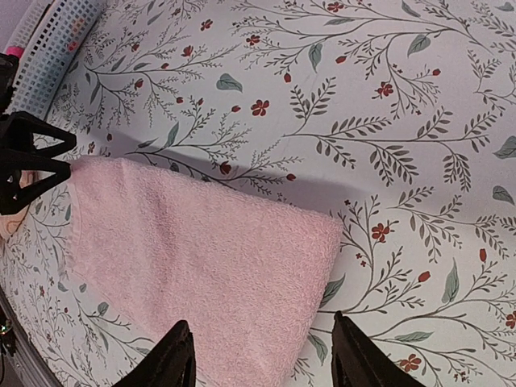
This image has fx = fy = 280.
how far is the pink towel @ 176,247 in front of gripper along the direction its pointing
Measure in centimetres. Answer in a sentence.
The forward offset of the pink towel @ 176,247 from the gripper's fingertips along the gripper's pointing direction is 11.7 centimetres.
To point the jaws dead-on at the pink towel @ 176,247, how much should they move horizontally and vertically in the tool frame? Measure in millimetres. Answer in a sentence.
In the gripper's own frame, pointing the fingers straight at the pink towel @ 176,247 calls for a shift of 70 millimetres to the left and 49 millimetres down.
